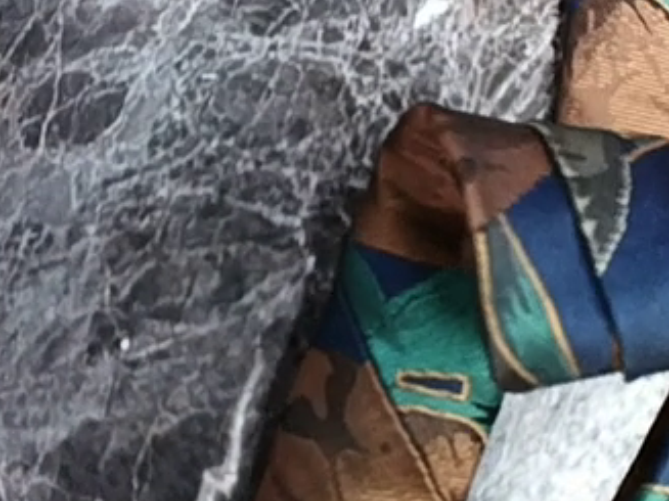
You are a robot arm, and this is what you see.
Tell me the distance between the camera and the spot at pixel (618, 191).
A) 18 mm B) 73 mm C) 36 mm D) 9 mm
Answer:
B
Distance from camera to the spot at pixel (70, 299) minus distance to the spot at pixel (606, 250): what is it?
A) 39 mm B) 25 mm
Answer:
A
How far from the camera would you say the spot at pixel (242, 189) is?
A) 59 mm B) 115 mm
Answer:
B
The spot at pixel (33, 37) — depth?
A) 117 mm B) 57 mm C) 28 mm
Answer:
A
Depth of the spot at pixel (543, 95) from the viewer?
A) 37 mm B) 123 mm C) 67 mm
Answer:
B
